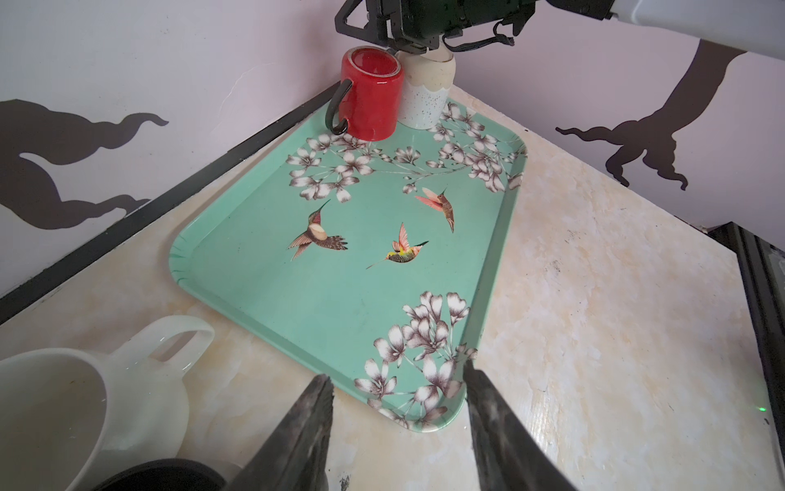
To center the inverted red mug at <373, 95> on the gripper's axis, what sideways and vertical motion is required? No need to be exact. 1 inch left / 3 inches up
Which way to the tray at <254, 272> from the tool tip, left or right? Left
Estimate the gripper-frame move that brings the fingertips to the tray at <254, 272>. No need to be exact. 6 inches left, 3 inches down and 7 inches forward
